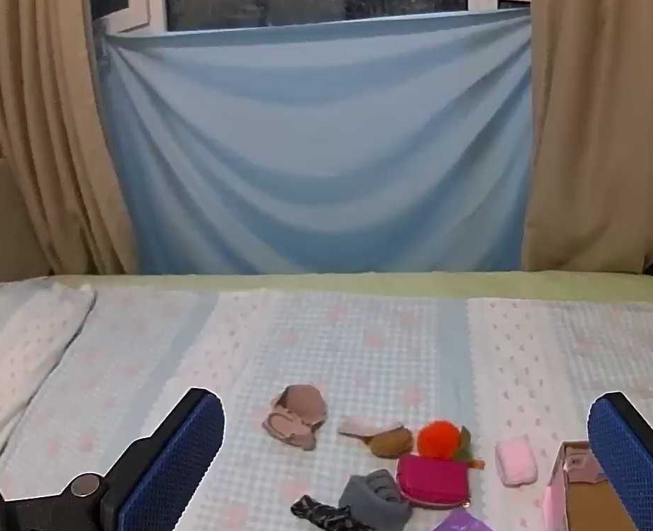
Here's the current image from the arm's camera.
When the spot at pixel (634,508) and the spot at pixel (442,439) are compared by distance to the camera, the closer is the spot at pixel (634,508).
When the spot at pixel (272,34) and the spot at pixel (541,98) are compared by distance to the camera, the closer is the spot at pixel (541,98).
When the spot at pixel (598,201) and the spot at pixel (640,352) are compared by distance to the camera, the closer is the spot at pixel (640,352).
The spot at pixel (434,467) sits 52 cm from the camera.
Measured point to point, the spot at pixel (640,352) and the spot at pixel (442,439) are 48 cm apart.
